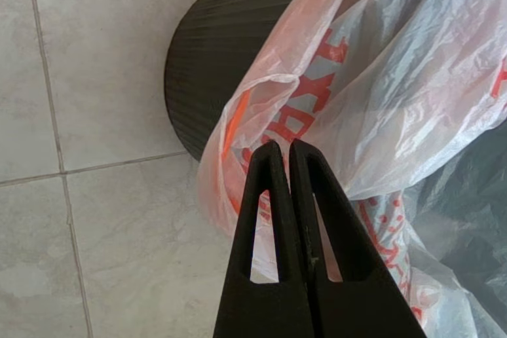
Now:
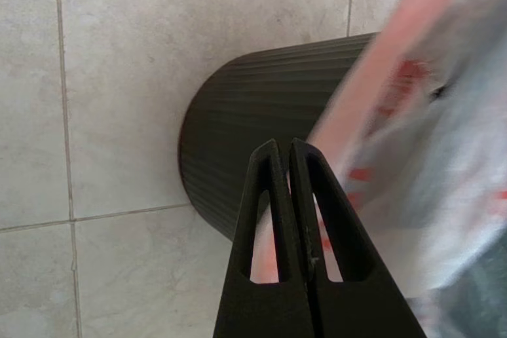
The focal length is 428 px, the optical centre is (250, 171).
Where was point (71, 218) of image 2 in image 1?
[61, 171]
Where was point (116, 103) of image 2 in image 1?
[98, 46]
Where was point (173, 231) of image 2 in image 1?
[171, 181]
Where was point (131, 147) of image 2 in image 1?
[119, 93]
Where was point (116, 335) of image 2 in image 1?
[119, 288]
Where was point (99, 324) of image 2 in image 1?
[101, 277]
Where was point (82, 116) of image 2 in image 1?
[62, 61]
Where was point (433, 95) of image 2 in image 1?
moved
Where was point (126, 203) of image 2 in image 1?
[118, 153]
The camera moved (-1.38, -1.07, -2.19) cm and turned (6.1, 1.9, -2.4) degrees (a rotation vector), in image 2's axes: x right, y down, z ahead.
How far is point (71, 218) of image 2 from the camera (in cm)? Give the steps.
In image 1: (61, 171)
Lens distortion: small
With the camera's turn undone = (61, 171) rotated by (-6.1, -1.9, 2.4) degrees = (42, 209)
Parallax in x = 42 − 71 = -29 px
Pixels from centre = 42 − 250 = -208 px
Depth = (focal length × move right − pixels from centre × move ahead) / parallax = (428 × (-1.38) − (-208) × (-2.19)) / (-29) = (-590.64 − 455.52) / (-29) = -1046.16 / (-29) = 36.1 cm
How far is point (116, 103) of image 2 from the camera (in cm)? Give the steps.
In image 1: (98, 46)
Lens distortion: small
With the camera's turn undone = (98, 46) rotated by (-6.1, -1.9, 2.4) degrees = (90, 87)
Parallax in x = 90 − 116 = -26 px
Pixels from centre = 90 − 250 = -160 px
Depth = (focal length × move right − pixels from centre × move ahead) / parallax = (428 × (-1.38) − (-160) × (-2.19)) / (-26) = (-590.64 − 350.4) / (-26) = -941.04 / (-26) = 36.2 cm
